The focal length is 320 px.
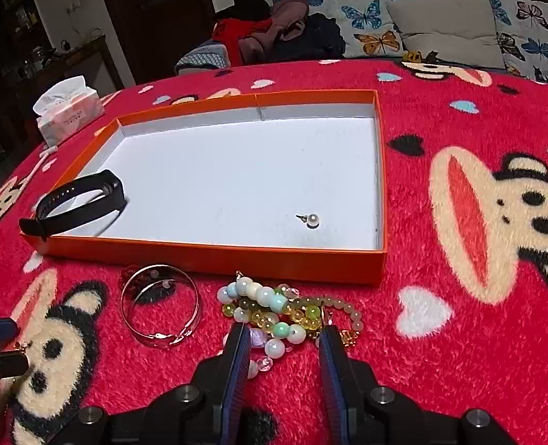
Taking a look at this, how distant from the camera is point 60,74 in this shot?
177.1cm

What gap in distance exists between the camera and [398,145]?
0.255 m

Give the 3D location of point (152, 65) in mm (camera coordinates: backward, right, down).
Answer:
(-2348, -1024, -1333)

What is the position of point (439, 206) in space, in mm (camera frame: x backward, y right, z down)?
(-200, 113, -12)

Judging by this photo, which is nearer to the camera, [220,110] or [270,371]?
[270,371]

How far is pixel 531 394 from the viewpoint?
3.95 inches

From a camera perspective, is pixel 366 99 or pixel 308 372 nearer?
pixel 308 372

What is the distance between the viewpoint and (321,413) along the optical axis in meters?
0.126

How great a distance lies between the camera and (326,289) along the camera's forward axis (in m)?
0.174

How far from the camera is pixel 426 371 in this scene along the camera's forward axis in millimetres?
129

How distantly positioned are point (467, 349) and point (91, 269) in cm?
25.7

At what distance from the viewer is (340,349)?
0.105 metres

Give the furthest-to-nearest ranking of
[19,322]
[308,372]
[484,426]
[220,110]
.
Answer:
[220,110] > [19,322] > [308,372] > [484,426]

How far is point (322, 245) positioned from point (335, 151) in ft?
0.326

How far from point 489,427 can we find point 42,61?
294.1 cm

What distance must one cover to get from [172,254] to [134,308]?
0.148 feet

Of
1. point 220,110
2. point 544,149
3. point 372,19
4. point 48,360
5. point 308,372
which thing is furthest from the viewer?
point 372,19

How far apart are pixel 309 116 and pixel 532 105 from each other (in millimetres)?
278

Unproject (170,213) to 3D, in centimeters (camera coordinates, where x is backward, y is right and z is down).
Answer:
(-24.4, -8.1, -0.8)

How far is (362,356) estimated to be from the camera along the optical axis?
0.143 metres

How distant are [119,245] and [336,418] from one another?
0.557 feet

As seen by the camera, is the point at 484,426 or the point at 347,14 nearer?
the point at 484,426

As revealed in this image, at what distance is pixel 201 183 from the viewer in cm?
26.2
